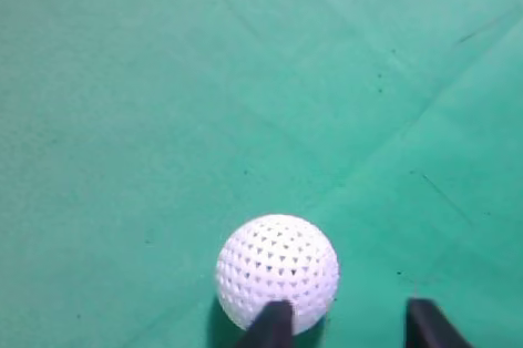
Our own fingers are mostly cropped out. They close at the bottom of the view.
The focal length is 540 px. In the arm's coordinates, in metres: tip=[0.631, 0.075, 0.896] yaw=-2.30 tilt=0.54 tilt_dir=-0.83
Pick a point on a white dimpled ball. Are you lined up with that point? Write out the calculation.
White dimpled ball: at (278, 258)
Spot straight below the gripper: (337, 322)
Error right in the image ≈ -0.020 m
Error up in the image ≈ 0.021 m
Image right, in the arm's axes = (cos(yaw), sin(yaw)) = (cos(-2.30), sin(-2.30)) = (-0.666, -0.746)
Image up, in the arm's axes = (-sin(yaw), cos(yaw)) = (0.746, -0.666)
Move = error right · image right + error up · image up = -0.020 · (-0.666, -0.746) + 0.021 · (0.746, -0.666) = (0.029, 0.001) m
Target = tip + move = (0.631, 0.075) + (0.029, 0.001) = (0.660, 0.076) m
Length of the move = √(0.029² + 0.001²) = 0.029 m
Lined up (within 0.02 m)? 0.029 ≥ 0.02, so no
